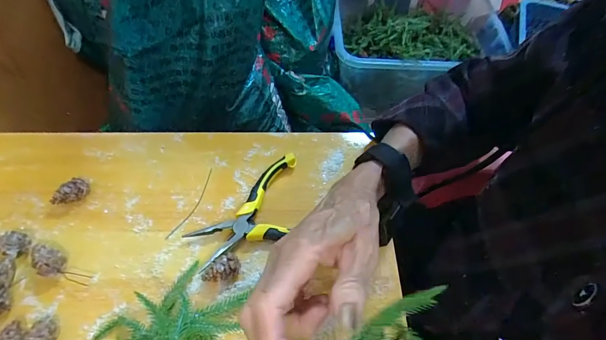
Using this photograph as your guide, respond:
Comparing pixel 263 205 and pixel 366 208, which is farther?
pixel 263 205

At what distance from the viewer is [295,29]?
0.74 meters

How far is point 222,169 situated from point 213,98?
0.23 m

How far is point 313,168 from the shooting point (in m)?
0.39

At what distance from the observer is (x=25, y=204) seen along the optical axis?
1.174ft

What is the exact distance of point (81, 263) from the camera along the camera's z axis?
1.072ft

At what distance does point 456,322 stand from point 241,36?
0.47 m

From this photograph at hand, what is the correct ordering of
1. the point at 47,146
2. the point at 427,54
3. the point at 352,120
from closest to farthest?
the point at 47,146 < the point at 352,120 < the point at 427,54

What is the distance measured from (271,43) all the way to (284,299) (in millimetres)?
652

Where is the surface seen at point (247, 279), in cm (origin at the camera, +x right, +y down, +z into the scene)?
(-5.3, 10.4, 32.4)

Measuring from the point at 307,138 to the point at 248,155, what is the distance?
0.251 ft

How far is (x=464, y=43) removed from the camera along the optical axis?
37.75 inches

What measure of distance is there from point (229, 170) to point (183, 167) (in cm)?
5.4

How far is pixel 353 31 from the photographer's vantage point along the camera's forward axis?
3.598 ft

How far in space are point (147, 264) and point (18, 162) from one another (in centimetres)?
20.7

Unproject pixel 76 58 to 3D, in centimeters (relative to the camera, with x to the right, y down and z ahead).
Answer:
(-47.7, -23.6, 71.5)

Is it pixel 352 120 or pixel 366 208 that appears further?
pixel 352 120

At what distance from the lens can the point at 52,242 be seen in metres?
0.34

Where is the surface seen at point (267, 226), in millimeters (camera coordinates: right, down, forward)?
(-35, 57, 340)

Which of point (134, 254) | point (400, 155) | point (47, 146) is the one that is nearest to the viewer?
point (400, 155)

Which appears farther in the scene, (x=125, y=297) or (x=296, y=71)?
(x=296, y=71)

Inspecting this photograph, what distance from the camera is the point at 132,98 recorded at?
20.60 inches

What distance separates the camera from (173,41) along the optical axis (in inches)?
19.63
